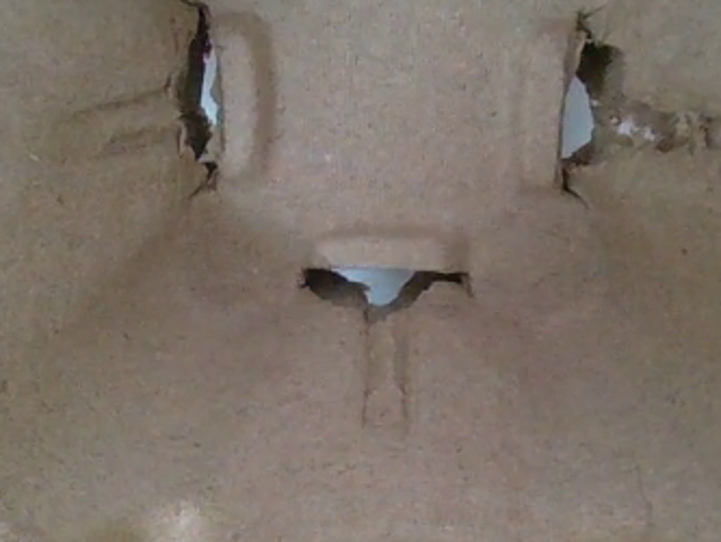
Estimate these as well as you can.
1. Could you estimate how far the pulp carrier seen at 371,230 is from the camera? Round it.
Somewhere near 11 centimetres.
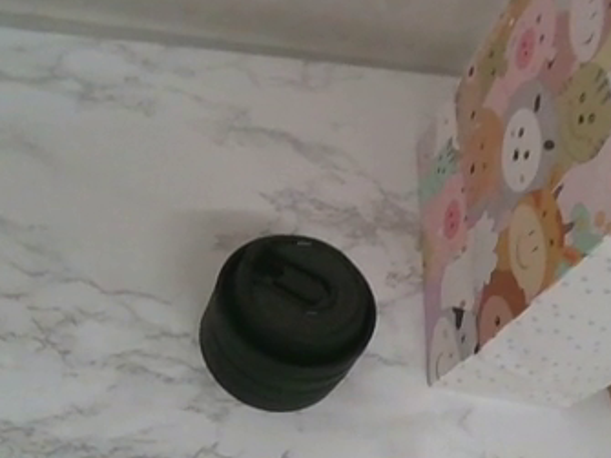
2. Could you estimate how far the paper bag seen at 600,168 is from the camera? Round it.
Somewhere near 32 centimetres.
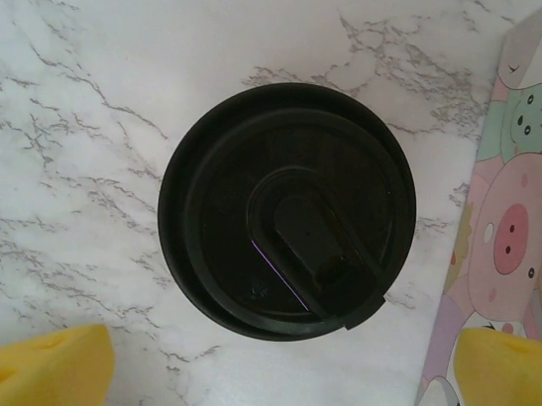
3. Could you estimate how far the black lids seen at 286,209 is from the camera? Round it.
Somewhere near 12 centimetres.
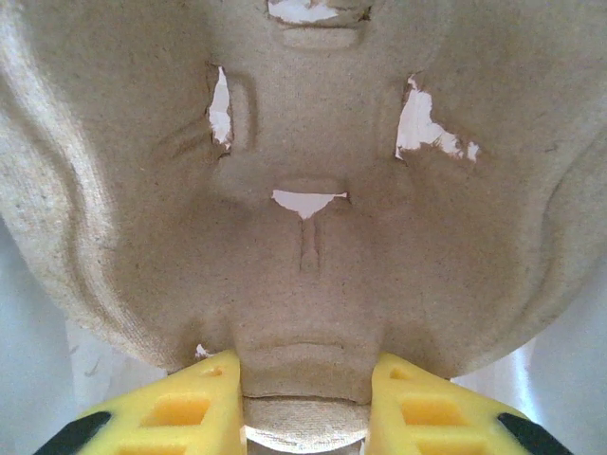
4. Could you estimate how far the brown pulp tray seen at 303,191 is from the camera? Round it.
Somewhere near 11 centimetres.
